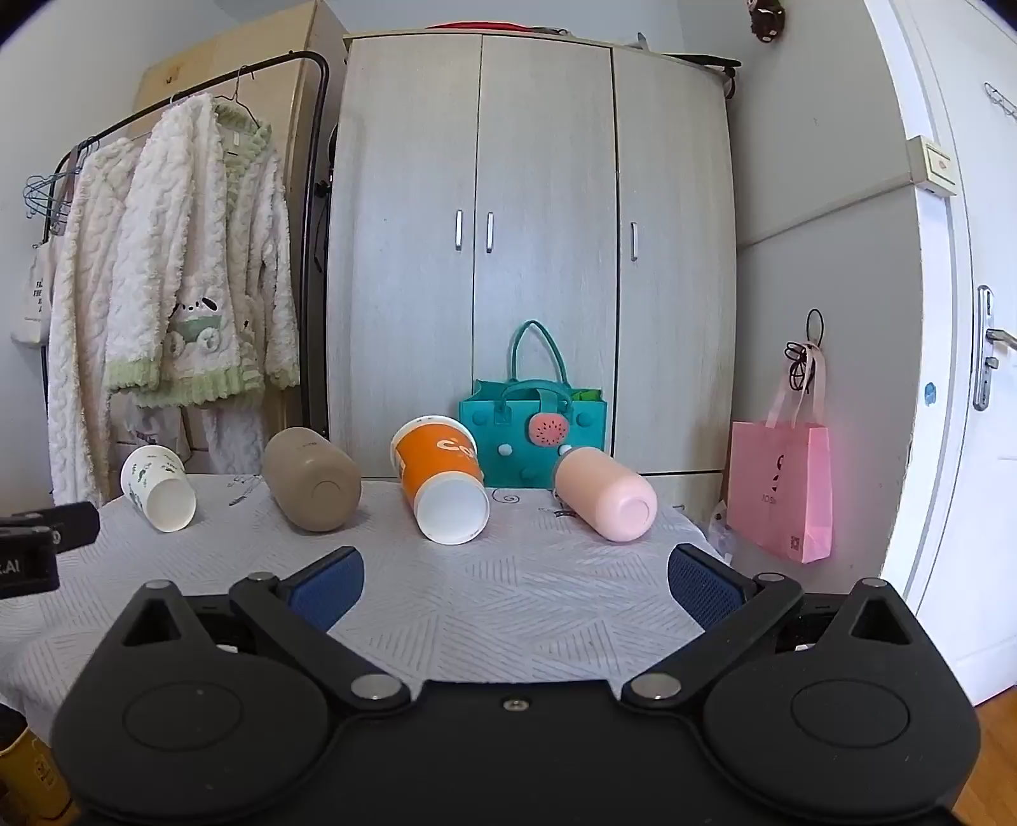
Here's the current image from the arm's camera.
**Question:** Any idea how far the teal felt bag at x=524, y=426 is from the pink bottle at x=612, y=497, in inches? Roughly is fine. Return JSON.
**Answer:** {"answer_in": 22}

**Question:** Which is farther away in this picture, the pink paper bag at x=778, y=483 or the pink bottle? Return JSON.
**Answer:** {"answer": "pink paper bag"}

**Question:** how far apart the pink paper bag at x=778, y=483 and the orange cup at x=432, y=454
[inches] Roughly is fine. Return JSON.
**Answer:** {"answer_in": 30}

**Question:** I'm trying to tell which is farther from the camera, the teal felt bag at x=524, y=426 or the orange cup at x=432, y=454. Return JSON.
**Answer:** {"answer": "teal felt bag"}

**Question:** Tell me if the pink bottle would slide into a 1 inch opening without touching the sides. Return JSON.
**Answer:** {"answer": false}

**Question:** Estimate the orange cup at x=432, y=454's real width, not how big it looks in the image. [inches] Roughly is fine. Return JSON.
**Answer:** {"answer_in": 3}

